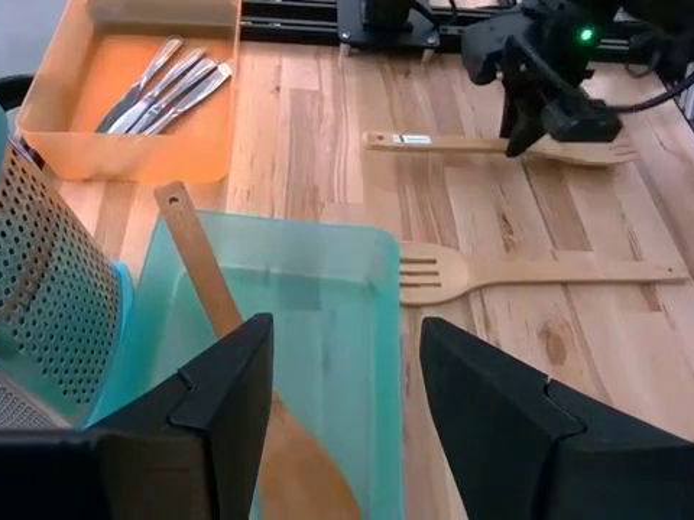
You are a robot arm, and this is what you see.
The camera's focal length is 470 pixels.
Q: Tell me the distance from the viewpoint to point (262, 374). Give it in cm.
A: 8.7 cm
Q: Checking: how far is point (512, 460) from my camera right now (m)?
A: 0.070 m
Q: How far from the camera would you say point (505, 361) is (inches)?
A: 3.3 in
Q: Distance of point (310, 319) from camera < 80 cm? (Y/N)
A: Y
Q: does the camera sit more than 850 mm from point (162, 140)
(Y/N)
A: N
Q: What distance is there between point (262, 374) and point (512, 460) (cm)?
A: 4.4 cm
